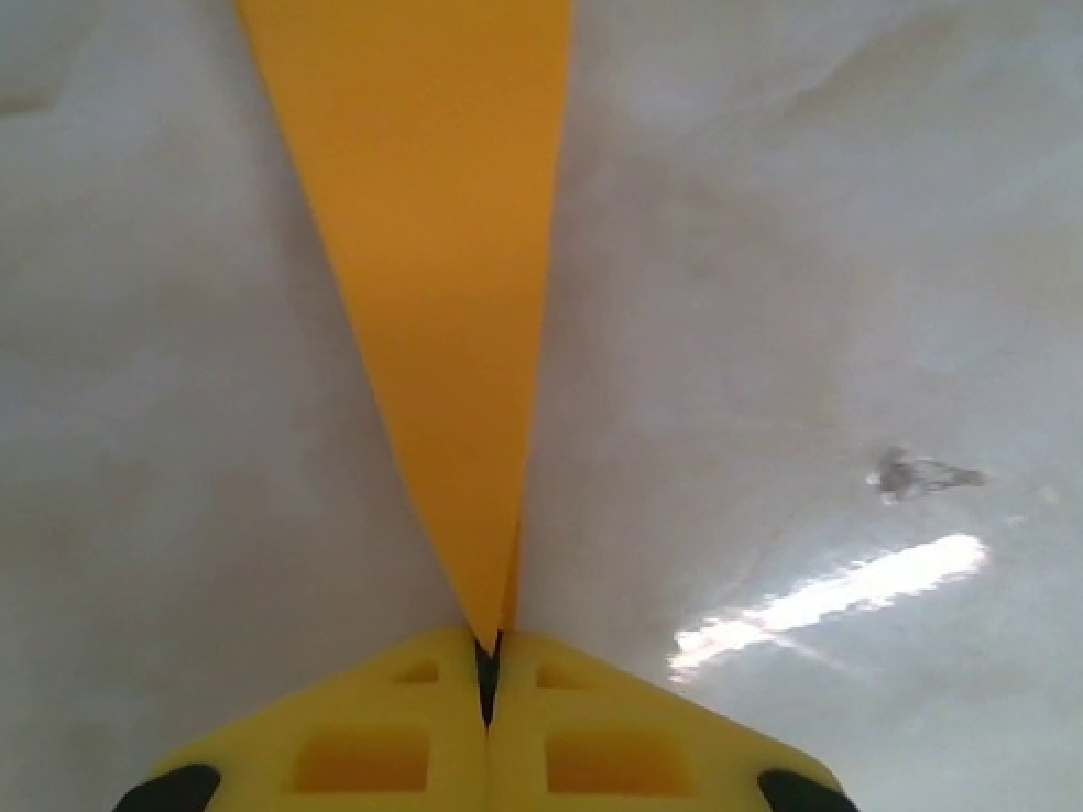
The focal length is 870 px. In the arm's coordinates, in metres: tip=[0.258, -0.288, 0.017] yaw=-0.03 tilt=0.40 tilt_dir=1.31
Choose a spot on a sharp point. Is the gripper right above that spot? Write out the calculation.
Sharp point: pixel (419, 159)
Going straight down, the gripper lands at: (485, 655)
Offset right in the image: about -0.008 m
Offset up in the image: about 0.056 m
Image right, in the arm's axes = (cos(yaw), sin(yaw)) = (cos(-0.03), sin(-0.03)) = (1.000, -0.030)
Image up, in the arm's axes = (-sin(yaw), cos(yaw)) = (0.030, 1.000)
Move = offset right * image right + offset up * image up = -0.008 * (1.000, -0.030) + 0.056 * (0.030, 1.000) = (-0.006, 0.056) m
New position = tip + move = (0.258, -0.288) + (-0.006, 0.056) = (0.252, -0.232) m
Distance to move = sqrt((-0.006)^2 + 0.056^2) = 0.056 m
Lined up (within 0.02 m)? 0.056 >= 0.02, so no
